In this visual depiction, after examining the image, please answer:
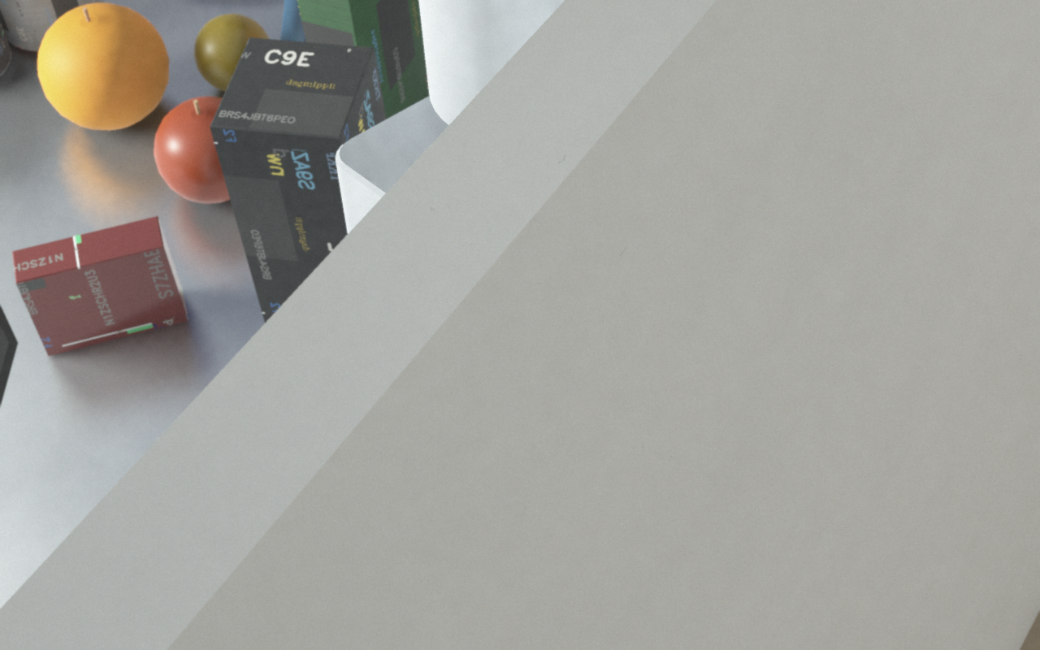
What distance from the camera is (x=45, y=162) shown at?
109.8 cm

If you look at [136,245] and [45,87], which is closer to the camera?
[136,245]

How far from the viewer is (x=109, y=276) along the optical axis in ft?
3.134

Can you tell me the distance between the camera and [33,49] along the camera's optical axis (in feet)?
3.818

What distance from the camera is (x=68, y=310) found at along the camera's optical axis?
38.05 inches

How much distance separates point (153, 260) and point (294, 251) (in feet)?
0.428

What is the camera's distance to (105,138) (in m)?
1.109

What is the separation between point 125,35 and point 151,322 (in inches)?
7.87

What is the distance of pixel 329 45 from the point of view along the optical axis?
83.5 cm

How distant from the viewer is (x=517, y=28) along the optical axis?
29.7 cm

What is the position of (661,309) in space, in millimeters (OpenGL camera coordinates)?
(24, 3, -284)

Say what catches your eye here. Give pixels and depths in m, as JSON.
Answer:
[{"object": "ball", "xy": [223, 46], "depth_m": 1.091}]

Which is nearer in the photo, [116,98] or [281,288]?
[281,288]

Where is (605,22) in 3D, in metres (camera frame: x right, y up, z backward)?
(0.013, 0.045, -0.248)

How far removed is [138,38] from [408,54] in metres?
0.184

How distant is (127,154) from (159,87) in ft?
0.164

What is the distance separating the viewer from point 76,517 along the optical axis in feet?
3.002

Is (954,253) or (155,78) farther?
(155,78)
